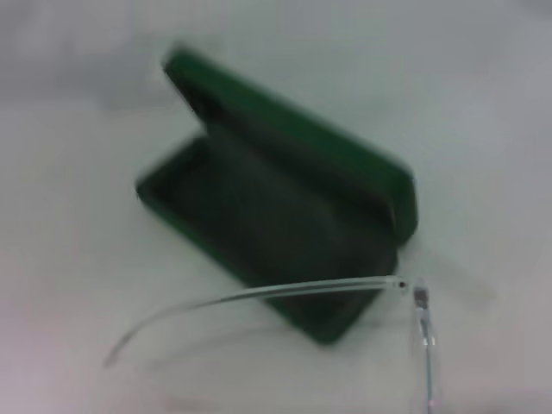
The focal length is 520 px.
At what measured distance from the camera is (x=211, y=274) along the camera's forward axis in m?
0.303

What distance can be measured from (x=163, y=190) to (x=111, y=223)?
0.039 meters

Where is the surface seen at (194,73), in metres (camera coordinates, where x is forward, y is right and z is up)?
(0.286, -0.048, 0.074)

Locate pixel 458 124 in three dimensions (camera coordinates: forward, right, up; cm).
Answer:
(36.3, 12.2, 5.8)

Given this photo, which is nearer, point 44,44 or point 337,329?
point 337,329

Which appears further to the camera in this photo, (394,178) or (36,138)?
(36,138)

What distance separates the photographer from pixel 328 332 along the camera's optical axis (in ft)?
0.876

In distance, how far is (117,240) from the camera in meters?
0.323

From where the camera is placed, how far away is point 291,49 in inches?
16.66

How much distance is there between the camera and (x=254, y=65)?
41.5 centimetres

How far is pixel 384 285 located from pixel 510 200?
102mm

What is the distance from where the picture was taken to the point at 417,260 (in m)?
0.298

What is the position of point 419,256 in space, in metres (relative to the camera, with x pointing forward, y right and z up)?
(0.299, 0.079, -0.028)

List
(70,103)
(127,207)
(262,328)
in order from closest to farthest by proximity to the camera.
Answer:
(262,328), (127,207), (70,103)

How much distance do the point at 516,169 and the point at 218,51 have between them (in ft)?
0.802

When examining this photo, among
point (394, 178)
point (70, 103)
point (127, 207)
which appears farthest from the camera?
point (70, 103)

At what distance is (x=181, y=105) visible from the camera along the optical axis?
39.3cm

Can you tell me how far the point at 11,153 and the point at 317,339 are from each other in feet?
0.853

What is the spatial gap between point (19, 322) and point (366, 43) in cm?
31.7

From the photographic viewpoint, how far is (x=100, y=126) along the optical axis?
38.6 centimetres

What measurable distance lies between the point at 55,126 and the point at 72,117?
13 millimetres

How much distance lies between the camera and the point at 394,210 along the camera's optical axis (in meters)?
0.246

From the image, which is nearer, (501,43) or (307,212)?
(307,212)
